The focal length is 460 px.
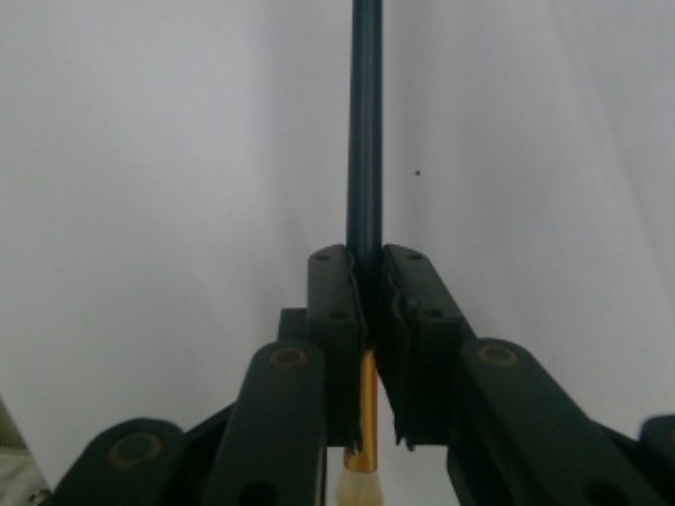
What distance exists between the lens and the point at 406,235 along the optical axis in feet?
0.47

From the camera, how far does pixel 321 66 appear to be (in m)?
0.14

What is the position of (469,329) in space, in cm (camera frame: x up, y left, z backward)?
(-1.3, -2.2, -7.6)

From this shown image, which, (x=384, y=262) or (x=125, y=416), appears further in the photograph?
(x=125, y=416)

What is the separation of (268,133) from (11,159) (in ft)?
0.26

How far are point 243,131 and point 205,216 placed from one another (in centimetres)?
2.8

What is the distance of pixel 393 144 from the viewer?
0.459 ft

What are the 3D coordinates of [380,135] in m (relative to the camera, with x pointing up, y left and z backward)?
(0.022, -0.008, -0.086)

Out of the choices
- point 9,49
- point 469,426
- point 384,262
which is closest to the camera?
point 469,426

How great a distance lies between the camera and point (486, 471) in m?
0.06

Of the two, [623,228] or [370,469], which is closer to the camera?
[370,469]

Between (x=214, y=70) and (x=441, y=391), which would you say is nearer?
(x=441, y=391)

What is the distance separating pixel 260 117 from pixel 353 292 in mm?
78

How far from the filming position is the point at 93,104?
0.440 ft

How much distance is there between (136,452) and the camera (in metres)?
0.05

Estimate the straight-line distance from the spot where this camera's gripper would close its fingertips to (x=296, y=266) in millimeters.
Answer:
35

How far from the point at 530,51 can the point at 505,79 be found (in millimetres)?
11

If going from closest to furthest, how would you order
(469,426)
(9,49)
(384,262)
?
(469,426) < (384,262) < (9,49)

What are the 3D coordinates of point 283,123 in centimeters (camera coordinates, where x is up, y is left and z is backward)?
(3.9, 1.6, -13.8)

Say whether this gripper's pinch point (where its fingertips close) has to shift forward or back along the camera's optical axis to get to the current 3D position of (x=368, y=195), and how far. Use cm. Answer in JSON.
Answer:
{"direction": "back", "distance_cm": 2.6}

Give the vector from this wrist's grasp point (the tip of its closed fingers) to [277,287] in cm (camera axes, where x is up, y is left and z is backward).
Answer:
(-0.4, 2.4, -3.0)

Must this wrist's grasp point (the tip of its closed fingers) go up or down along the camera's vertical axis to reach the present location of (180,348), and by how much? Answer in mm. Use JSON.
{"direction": "down", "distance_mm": 24}

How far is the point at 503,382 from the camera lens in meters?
0.06

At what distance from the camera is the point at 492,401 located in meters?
0.06

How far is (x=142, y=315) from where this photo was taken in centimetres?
14.2

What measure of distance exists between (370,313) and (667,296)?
0.11m

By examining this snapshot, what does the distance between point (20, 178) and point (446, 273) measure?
0.13 metres
